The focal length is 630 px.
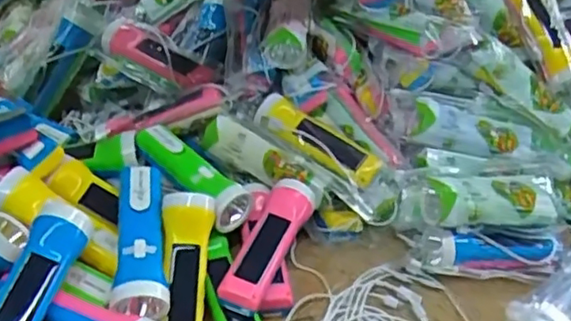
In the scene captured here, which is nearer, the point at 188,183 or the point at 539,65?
the point at 188,183

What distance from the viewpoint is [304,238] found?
0.750 m

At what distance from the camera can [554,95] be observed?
0.843 meters

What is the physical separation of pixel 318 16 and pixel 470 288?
0.411 meters

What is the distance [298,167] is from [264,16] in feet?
0.782

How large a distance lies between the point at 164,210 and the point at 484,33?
1.550ft

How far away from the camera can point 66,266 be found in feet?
1.831

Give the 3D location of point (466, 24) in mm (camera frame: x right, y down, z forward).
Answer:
(230, -174, 798)

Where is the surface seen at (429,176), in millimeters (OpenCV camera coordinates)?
(165, 19, 724)

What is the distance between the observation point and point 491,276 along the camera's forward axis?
71.2 cm

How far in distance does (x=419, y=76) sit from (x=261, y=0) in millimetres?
242

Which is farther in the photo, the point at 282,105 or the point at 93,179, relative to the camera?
the point at 282,105

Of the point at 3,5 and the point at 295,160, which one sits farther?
the point at 3,5

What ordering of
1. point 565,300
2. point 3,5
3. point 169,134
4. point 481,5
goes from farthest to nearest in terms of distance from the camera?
point 3,5
point 481,5
point 169,134
point 565,300

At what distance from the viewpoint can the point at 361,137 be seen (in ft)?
2.573

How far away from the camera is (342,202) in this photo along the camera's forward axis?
72.4 cm

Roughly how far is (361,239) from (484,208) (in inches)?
5.71

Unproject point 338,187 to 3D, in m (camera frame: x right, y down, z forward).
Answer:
(0.061, 0.031, 0.719)

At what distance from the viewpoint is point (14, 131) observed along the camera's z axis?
0.642 m

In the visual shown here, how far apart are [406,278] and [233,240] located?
0.202 metres

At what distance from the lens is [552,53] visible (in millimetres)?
868

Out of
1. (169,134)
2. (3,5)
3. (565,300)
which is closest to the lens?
(565,300)

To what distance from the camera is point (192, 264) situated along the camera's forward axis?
0.627m
